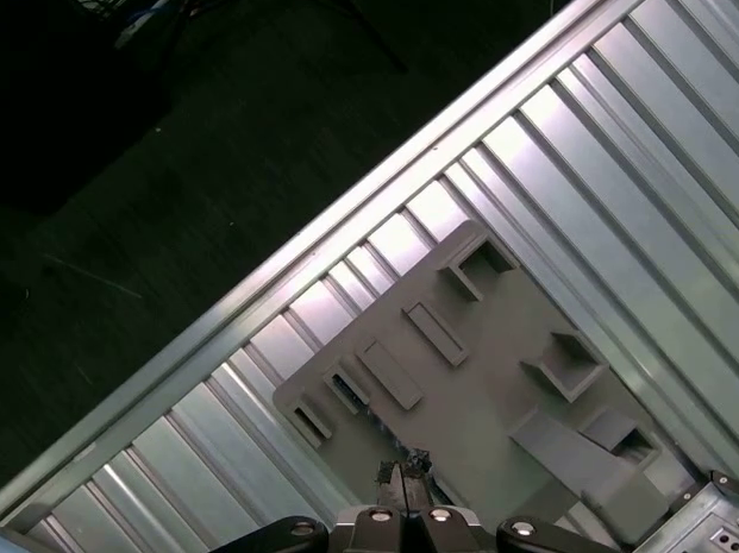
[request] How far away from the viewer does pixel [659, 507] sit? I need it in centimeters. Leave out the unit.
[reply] 21.8
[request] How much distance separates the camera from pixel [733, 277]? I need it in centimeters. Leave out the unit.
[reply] 37.0
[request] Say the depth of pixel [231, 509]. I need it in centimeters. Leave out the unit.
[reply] 35.3
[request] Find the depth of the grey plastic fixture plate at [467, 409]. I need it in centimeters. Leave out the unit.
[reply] 35.5
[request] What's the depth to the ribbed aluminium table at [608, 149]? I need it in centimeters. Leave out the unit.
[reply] 37.4
